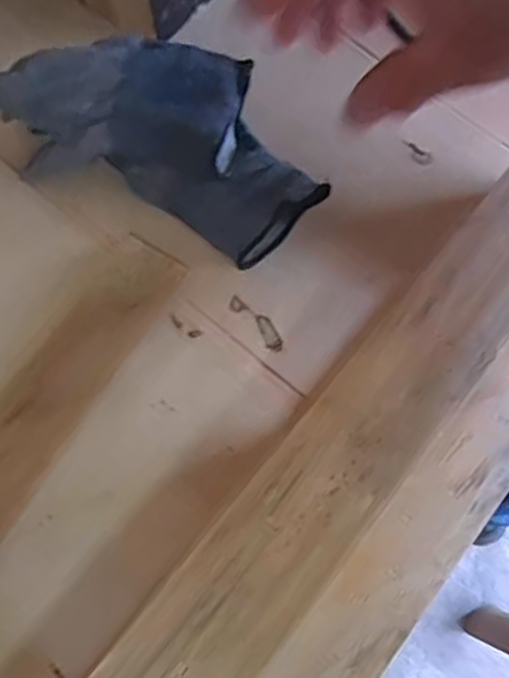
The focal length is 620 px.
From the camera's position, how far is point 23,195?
498mm

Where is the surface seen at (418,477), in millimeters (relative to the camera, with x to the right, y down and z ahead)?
(108, 92, 405)

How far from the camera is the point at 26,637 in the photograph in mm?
376

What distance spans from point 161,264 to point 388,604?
0.943ft

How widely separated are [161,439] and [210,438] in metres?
0.034

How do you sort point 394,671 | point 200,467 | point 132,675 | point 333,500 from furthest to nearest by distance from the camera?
point 394,671, point 200,467, point 333,500, point 132,675

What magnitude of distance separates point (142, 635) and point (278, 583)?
6.7 cm

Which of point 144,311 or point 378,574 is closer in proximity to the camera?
point 378,574

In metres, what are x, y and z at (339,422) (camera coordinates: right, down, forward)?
(0.044, 0.043, 0.316)

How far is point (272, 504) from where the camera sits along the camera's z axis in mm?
302

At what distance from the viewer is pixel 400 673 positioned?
2.934 ft

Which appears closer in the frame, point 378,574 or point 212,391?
point 378,574

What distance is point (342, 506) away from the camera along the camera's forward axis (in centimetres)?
30.2

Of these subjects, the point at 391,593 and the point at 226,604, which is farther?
the point at 391,593

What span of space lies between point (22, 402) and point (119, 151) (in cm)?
19.6

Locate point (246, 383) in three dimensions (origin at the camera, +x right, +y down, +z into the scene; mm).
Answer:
(-6, 33, 453)

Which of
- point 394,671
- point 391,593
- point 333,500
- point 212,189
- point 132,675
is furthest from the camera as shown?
point 394,671

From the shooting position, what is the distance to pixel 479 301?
35.4 cm

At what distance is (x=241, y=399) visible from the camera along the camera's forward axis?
447 millimetres

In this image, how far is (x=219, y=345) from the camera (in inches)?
18.23

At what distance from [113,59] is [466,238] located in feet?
0.910

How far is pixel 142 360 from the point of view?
0.451 meters

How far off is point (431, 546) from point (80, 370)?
26.9 centimetres
